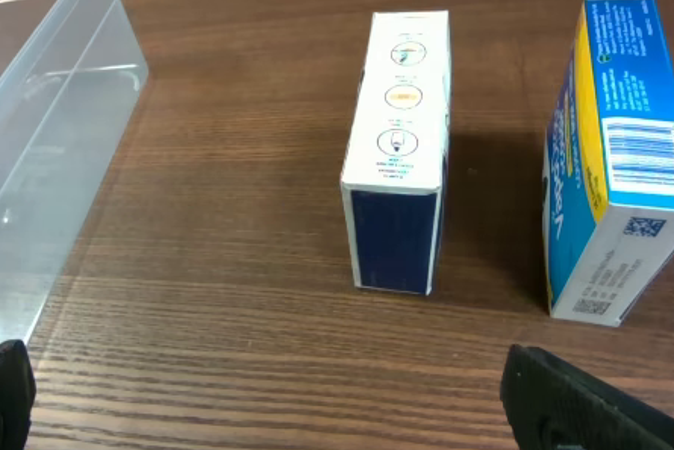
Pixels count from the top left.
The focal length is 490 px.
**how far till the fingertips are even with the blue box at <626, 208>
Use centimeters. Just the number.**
5.9

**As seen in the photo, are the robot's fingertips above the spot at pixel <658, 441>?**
yes

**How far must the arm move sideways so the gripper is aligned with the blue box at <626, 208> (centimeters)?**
right 10.3

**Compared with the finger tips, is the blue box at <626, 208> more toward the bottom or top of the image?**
top

